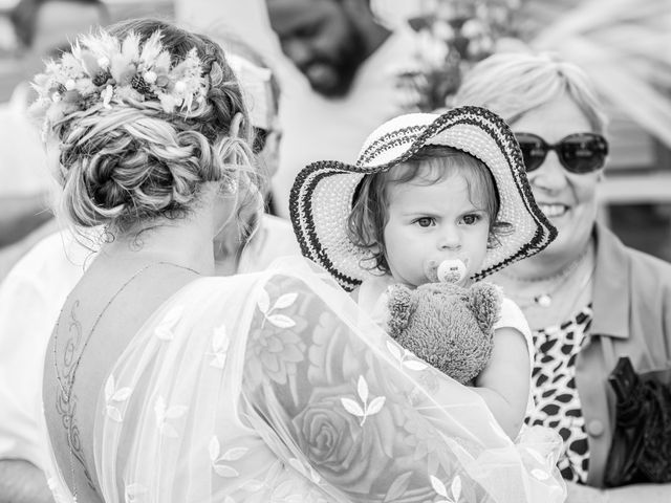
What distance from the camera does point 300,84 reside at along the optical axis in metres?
5.03

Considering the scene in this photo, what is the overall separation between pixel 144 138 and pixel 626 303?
174 centimetres

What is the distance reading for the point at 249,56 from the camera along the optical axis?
10.9ft

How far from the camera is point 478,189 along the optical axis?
2.20 metres

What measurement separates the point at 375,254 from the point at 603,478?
1031 millimetres

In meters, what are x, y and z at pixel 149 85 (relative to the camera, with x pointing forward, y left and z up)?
(1.79, 0.35, 0.31)

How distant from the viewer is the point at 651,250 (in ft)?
18.7

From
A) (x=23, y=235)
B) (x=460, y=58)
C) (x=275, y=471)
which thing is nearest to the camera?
(x=275, y=471)

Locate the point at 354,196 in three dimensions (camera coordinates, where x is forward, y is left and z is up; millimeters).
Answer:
(2350, -48, 135)

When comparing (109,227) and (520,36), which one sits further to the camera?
(520,36)

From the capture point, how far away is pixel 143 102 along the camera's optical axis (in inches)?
69.8

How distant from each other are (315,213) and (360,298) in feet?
0.81

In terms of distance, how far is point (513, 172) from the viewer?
221cm

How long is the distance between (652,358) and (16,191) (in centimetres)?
415

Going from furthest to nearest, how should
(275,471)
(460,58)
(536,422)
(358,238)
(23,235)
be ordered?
1. (23,235)
2. (460,58)
3. (536,422)
4. (358,238)
5. (275,471)

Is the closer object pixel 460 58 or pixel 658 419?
pixel 658 419

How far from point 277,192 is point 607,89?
1.86 metres

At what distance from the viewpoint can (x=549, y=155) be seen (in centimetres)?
302

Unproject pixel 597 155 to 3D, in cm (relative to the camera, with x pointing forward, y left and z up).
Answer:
(305, -84, 31)

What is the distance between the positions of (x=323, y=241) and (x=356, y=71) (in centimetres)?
275

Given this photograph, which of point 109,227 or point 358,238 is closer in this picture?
point 109,227

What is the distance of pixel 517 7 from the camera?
4820mm

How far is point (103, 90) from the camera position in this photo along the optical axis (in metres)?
1.80
